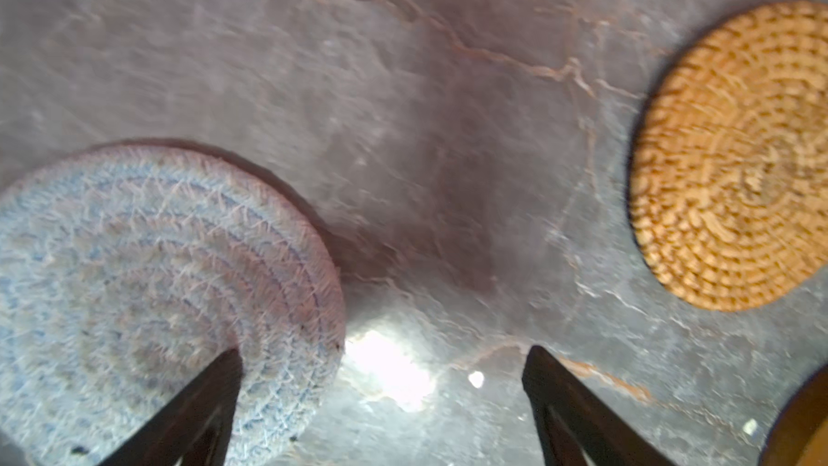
Query: how far to the brown disc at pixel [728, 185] from the fingertips
In centimeters, please.
Result: About 14 cm.
